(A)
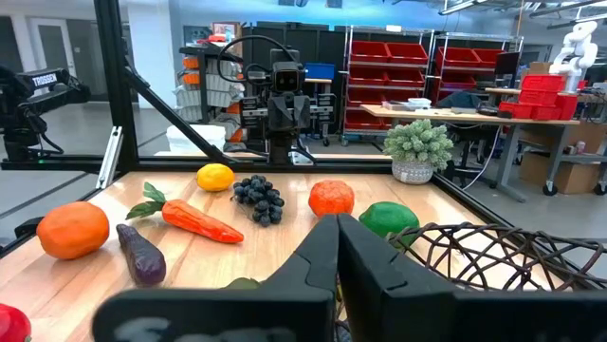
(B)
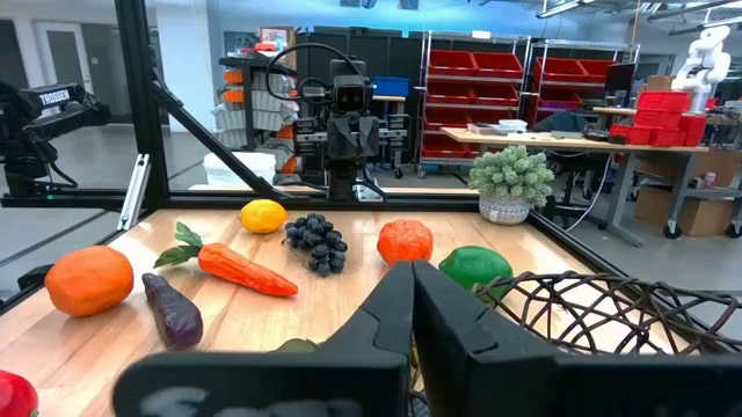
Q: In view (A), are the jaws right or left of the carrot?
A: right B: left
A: A
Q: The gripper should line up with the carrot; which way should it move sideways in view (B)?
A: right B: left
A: B
